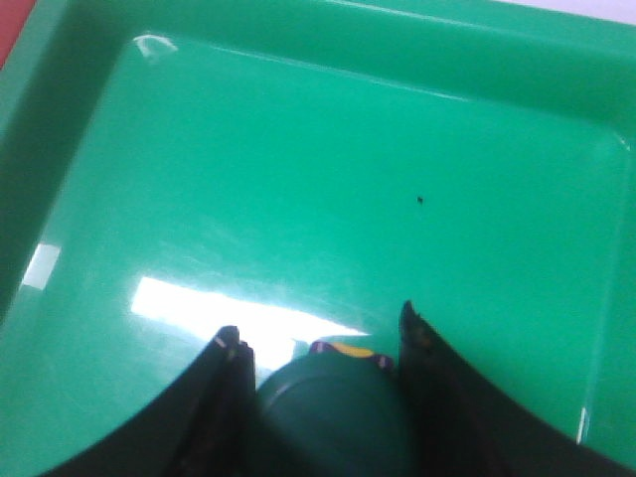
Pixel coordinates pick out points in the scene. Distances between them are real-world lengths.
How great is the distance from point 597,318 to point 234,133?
158 mm

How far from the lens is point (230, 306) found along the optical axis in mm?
191

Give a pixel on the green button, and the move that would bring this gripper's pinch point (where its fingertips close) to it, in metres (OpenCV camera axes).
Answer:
[333,412], offset (0.001, 0.004, -0.021)

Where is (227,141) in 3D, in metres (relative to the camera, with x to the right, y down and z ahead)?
(-0.038, -0.037, 0.211)

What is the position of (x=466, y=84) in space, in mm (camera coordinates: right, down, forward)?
(61, -57, 199)

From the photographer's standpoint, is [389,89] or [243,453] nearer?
[243,453]

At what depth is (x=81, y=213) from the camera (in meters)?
0.207

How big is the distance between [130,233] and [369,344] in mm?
107

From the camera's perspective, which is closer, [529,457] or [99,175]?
[529,457]

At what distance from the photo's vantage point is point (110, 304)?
7.69 inches

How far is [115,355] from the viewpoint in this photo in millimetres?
190

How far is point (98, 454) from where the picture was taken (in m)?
0.067

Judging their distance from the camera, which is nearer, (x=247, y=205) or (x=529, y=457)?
(x=529, y=457)

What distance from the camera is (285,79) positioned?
21.6cm

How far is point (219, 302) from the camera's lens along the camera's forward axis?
7.57 inches

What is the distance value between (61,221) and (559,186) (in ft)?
0.665

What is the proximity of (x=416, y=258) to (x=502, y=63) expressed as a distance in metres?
0.081

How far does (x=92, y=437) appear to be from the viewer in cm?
18.2
